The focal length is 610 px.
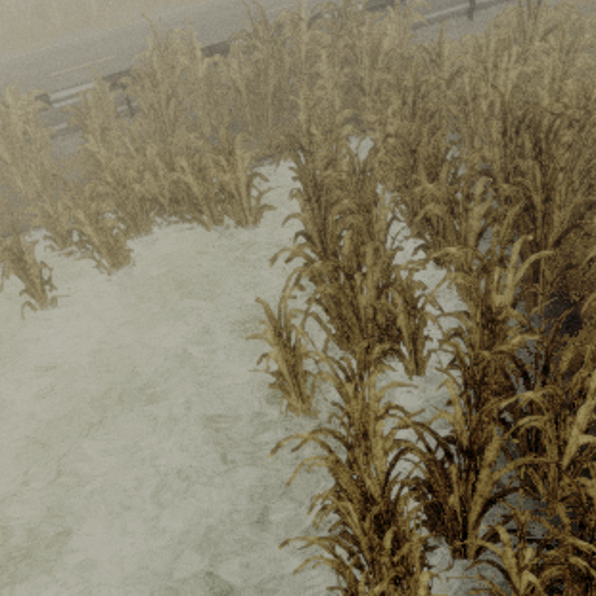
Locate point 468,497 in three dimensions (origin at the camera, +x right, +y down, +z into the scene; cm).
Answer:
(123, 148, 444)

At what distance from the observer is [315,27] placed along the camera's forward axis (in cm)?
1255

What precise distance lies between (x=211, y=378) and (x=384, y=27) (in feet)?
23.1

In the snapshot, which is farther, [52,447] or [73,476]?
[52,447]

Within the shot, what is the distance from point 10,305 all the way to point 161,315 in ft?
9.59

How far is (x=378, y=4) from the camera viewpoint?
1468 cm

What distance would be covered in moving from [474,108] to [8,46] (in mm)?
16984

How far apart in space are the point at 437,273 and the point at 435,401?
2.35m

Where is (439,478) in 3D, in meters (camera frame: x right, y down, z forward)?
(1.02, 1.33, 4.41)

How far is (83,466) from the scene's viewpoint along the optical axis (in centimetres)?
690

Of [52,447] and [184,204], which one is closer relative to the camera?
[52,447]

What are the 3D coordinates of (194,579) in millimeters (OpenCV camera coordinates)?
(-982, 2681, 5422)

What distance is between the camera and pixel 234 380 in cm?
758

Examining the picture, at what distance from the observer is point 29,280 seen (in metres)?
8.56

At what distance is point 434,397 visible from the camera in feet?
21.9

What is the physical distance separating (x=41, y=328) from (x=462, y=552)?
7161 mm

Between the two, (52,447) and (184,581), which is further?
(52,447)

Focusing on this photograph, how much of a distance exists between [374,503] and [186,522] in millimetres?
2289

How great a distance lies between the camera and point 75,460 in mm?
7005

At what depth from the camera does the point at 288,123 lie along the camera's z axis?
12.2 metres

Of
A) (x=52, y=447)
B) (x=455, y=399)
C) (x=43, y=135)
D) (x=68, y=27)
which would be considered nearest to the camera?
(x=455, y=399)

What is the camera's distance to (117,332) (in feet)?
29.5

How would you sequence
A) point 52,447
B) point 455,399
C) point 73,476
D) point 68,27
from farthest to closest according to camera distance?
point 68,27
point 52,447
point 73,476
point 455,399
